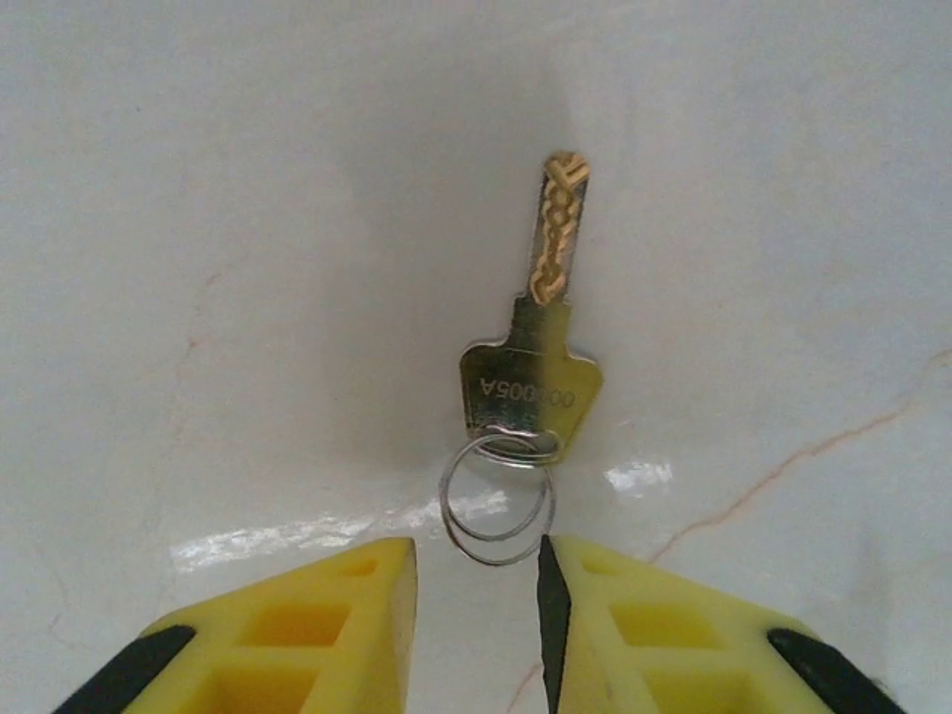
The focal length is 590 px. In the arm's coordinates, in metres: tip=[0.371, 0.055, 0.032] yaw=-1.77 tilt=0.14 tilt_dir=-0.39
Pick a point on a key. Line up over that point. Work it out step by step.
Key: pixel (527, 387)
Spot straight below the gripper: (478, 506)
Gap right in the picture ≈ 0.008 m
Gap up in the picture ≈ 0.024 m
Picture right, in the arm's axes = (cos(yaw), sin(yaw)) = (cos(-1.77), sin(-1.77)) = (-0.198, -0.980)
Picture up, in the arm's axes = (-sin(yaw), cos(yaw)) = (0.980, -0.198)
Move = gap right * picture right + gap up * picture up = 0.008 * (-0.198, -0.980) + 0.024 * (0.980, -0.198) = (0.022, -0.013) m
New position = tip + move = (0.371, 0.055) + (0.022, -0.013) = (0.393, 0.042) m
Length of the move = sqrt(0.022^2 + (-0.013)^2) = 0.026 m
Lined up before moving (within 0.02 m)? 0.026 >= 0.02, so no
